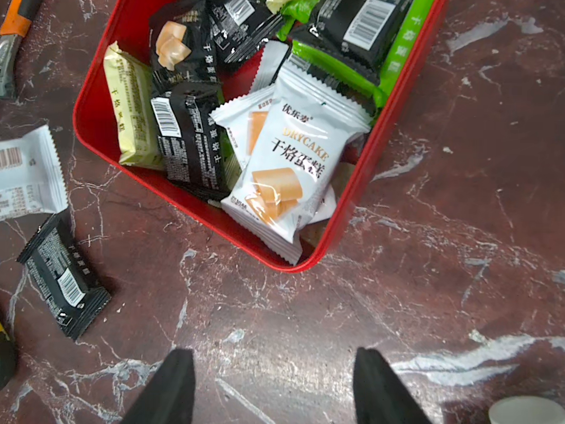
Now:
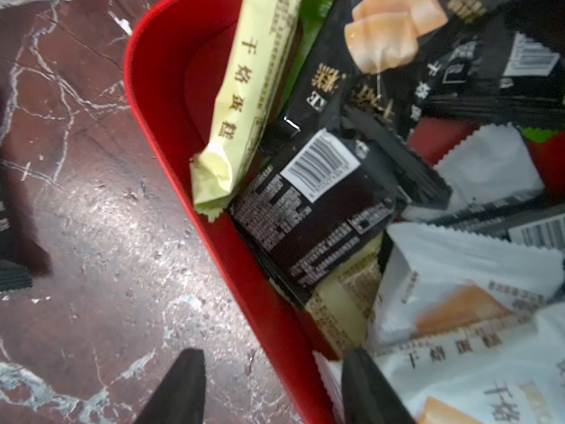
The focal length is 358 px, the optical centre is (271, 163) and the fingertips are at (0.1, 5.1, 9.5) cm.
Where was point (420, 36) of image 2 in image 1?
[181, 40]
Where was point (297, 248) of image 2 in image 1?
[195, 167]
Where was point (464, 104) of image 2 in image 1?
[241, 50]
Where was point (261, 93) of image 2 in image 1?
[128, 105]
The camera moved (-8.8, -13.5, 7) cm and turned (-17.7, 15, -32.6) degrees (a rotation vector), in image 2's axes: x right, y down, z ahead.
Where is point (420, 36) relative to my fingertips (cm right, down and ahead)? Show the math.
In image 1: (181, 40)
Lens distortion: small
With the camera's turn undone = (181, 40) rotated by (17.7, -15, 32.6) degrees = (193, -188)
Parallax in x = 193 - 420 = -227 px
Pixels from centre = 193 - 271 = -78 px
Depth = (focal length × move right - pixels from centre × move ahead) / parallax = (358 × (-8.8) - (-78) × 7) / (-227) = (-3150.4 - (-546)) / (-227) = -2604.4 / (-227) = 11.5 cm
Right of the camera ≈ 4.8 cm
Down from the camera ≈ -3.8 cm
Offset = (right, down, depth) - fingertips = (4.8, -3.8, 11.5) - (0.1, 5.1, 9.5) = (4.7, -8.9, 2.0) cm
Between the fingers? no
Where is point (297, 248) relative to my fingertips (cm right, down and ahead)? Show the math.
In image 1: (195, 167)
Lens distortion: small
With the camera's turn undone = (195, 167) rotated by (17.7, -15, 32.6) degrees = (131, -25)
Parallax in y = -25 - 248 = -273 px
Pixels from centre = -25 - 163 = -188 px
Depth = (focal length × move down - pixels from centre × move ahead) / parallax = (358 × (-13.5) - (-188) × 7) / (-273) = (-4833 - (-1316)) / (-273) = -3517 / (-273) = 12.9 cm
Right of the camera ≈ 0.9 cm
Down from the camera ≈ 2.9 cm
Offset = (right, down, depth) - fingertips = (0.9, 2.9, 12.9) - (0.1, 5.1, 9.5) = (0.8, -2.2, 3.4) cm
Between the fingers? no
